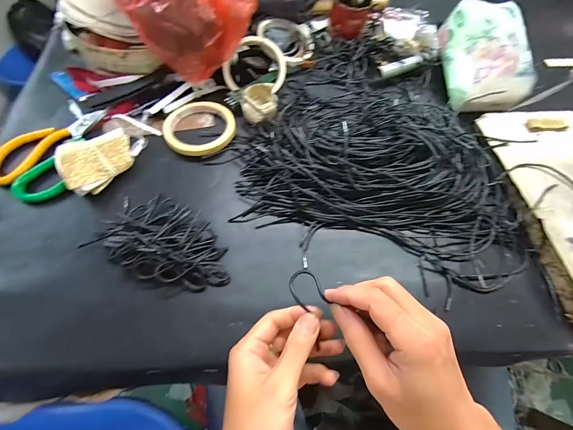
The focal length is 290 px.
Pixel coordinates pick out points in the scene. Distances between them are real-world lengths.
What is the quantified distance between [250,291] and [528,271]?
31.5 cm

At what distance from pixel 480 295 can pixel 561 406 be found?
3.175ft

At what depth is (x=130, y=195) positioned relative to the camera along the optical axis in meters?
0.354

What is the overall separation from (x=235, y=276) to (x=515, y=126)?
43.3cm

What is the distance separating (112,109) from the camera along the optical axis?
15.96 inches

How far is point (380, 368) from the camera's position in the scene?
0.629 feet

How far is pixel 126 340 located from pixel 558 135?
601 millimetres

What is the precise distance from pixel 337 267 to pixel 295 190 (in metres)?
0.101

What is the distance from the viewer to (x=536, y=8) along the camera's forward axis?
21.14 inches

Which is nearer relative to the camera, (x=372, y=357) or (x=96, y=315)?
(x=372, y=357)

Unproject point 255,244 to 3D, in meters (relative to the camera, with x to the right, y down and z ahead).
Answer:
(-0.036, 0.034, 0.335)

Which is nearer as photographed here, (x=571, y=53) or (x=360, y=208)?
(x=360, y=208)

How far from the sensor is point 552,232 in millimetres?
323

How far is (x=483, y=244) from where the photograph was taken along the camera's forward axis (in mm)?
335

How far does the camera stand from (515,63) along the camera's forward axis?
0.381m

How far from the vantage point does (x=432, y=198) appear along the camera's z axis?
347 millimetres

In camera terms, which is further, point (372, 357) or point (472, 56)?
point (472, 56)

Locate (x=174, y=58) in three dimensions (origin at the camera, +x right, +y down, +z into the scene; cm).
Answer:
(-15.1, -20.9, 38.3)

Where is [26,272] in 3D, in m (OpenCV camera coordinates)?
(-0.275, 0.061, 0.302)

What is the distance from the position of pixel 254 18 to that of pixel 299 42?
8.2 cm

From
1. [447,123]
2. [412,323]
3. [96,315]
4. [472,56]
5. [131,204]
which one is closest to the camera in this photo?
[412,323]

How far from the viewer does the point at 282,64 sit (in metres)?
0.433

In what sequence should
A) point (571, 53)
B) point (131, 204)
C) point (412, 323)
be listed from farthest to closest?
point (571, 53) > point (131, 204) > point (412, 323)
